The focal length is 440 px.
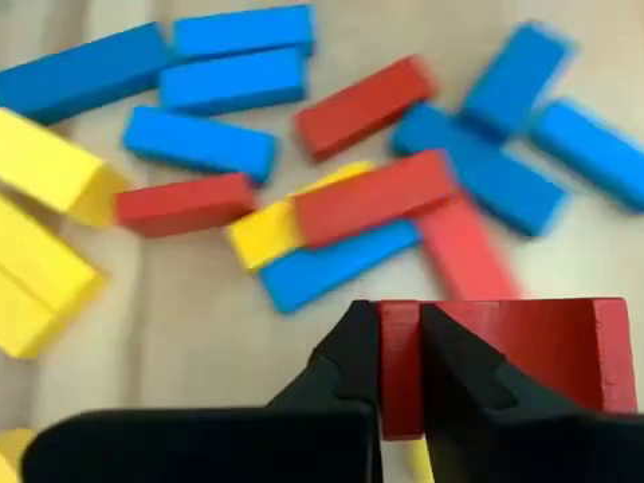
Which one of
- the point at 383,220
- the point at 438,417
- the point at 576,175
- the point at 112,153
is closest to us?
the point at 438,417

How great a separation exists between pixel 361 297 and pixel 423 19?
16.7 centimetres

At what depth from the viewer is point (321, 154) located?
225 millimetres

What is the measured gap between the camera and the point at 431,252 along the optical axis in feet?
0.680

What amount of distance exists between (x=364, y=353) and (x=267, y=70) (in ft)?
0.640

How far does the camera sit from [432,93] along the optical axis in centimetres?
22.6

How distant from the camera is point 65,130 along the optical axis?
246 millimetres

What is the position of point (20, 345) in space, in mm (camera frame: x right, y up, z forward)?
(-135, -47, 206)

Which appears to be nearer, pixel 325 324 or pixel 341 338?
pixel 341 338

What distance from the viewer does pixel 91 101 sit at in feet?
0.797

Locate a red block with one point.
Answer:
[507, 352]

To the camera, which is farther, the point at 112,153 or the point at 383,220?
the point at 112,153

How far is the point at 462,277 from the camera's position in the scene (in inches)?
7.86

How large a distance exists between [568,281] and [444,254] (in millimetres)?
67

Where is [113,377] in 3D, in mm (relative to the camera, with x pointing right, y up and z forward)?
(-99, -65, 214)

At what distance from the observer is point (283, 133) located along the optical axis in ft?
0.781

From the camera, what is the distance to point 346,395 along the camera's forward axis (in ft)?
0.200

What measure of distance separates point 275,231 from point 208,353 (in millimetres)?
67
